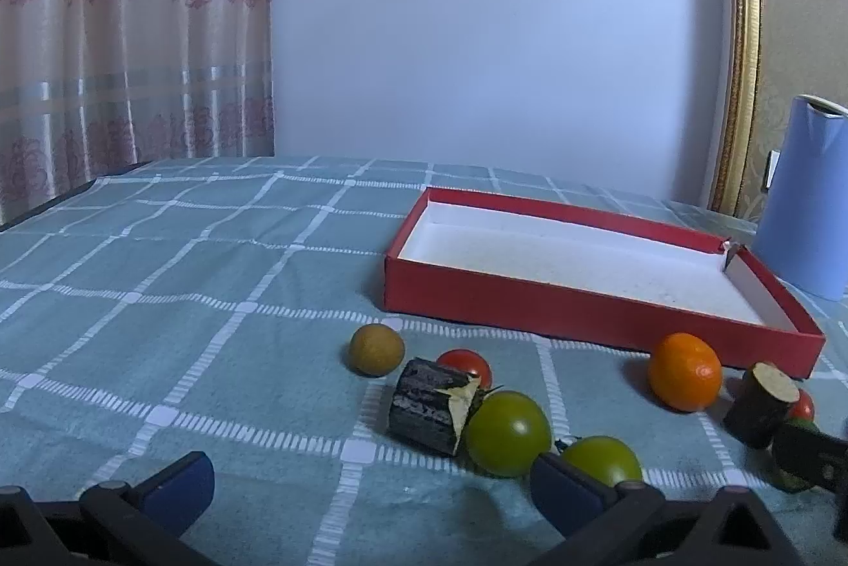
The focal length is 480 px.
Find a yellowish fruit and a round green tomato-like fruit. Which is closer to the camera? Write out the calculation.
Yellowish fruit: at (377, 346), depth ≈ 22.7 cm
Round green tomato-like fruit: at (509, 430), depth ≈ 17.1 cm
Compare the depths: 17.1 < 22.7
Closer: round green tomato-like fruit
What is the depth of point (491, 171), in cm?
66.5
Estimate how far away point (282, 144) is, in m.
1.34
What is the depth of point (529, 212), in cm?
41.4
